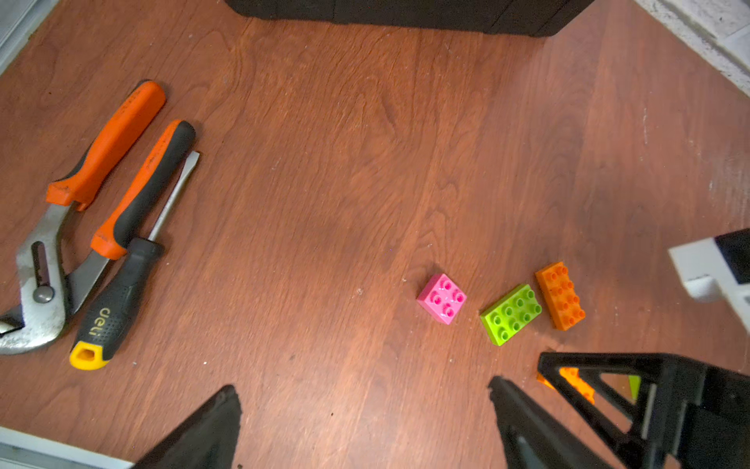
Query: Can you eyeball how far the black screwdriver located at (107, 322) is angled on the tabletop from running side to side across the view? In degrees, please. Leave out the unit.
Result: 71
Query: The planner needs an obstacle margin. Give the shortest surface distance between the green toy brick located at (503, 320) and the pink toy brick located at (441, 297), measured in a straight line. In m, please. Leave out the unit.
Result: 0.033
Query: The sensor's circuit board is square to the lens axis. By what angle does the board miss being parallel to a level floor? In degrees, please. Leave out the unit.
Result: 19
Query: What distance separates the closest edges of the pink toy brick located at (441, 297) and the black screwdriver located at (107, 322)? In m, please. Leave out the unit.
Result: 0.208
